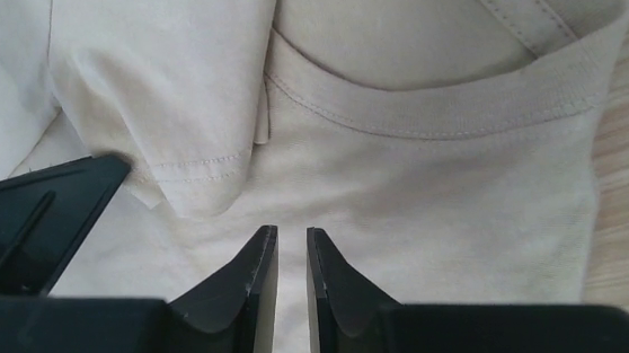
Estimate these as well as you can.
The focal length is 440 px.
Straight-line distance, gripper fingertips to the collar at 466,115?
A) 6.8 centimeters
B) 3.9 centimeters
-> A
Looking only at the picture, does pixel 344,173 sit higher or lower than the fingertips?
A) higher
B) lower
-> A
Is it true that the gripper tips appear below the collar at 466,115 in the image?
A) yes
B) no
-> A
